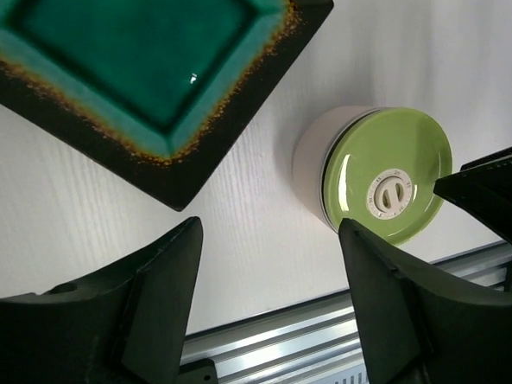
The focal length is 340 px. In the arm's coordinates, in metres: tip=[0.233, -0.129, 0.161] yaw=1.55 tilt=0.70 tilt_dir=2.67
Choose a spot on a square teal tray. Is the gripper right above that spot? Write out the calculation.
Square teal tray: at (150, 80)
Where the gripper would land: (217, 168)
Gap right in the image: about -0.045 m
Gap up in the image: about 0.065 m
Image right, in the arm's axes = (cos(yaw), sin(yaw)) = (cos(1.55), sin(1.55)) = (0.021, 1.000)
Image up, in the arm's axes = (-sin(yaw), cos(yaw)) = (-1.000, 0.021)
Move = gap right * image right + gap up * image up = -0.045 * (0.021, 1.000) + 0.065 * (-1.000, 0.021) = (-0.066, -0.044) m
New position = tip + move = (0.233, -0.129) + (-0.066, -0.044) = (0.167, -0.173) m
Length of the move = sqrt((-0.066)^2 + (-0.044)^2) = 0.079 m
Lined up (within 0.02 m)? 0.079 >= 0.02, so no
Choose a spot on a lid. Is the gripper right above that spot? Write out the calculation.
Lid: at (386, 163)
Where the gripper would land: (217, 168)
Gap right in the image: about 0.123 m
Gap up in the image: about 0.007 m
Image right, in the arm's axes = (cos(yaw), sin(yaw)) = (cos(1.55), sin(1.55)) = (0.021, 1.000)
Image up, in the arm's axes = (-sin(yaw), cos(yaw)) = (-1.000, 0.021)
Move = gap right * image right + gap up * image up = 0.123 * (0.021, 1.000) + 0.007 * (-1.000, 0.021) = (-0.004, 0.123) m
New position = tip + move = (0.233, -0.129) + (-0.004, 0.123) = (0.229, -0.006) m
Length of the move = sqrt((-0.004)^2 + 0.123^2) = 0.123 m
Lined up (within 0.02 m)? 0.123 >= 0.02, so no
